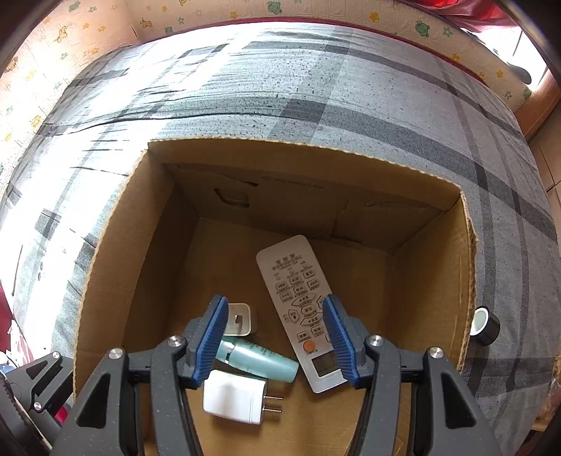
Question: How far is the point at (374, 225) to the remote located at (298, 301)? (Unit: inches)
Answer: The distance is about 3.3 in.

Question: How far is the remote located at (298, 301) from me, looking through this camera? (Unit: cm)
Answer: Depth: 16.5 cm.

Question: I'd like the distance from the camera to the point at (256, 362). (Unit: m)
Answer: Approximately 0.150 m.

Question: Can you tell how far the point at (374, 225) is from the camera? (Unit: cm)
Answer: That's 15.4 cm.

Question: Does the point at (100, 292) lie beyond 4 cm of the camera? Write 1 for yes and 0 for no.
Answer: 1

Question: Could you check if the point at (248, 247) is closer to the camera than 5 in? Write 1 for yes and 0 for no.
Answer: 0

